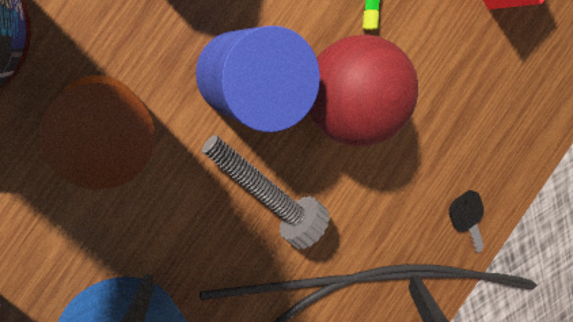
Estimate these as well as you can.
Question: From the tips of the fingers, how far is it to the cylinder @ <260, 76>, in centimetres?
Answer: 8.2 centimetres.

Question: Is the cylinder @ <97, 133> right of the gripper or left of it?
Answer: Left.

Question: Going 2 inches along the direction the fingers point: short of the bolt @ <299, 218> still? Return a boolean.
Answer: True

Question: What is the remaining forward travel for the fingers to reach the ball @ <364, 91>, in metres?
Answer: 0.057 metres.

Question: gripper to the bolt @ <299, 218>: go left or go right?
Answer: Right.

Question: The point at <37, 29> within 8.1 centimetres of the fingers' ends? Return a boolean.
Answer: False

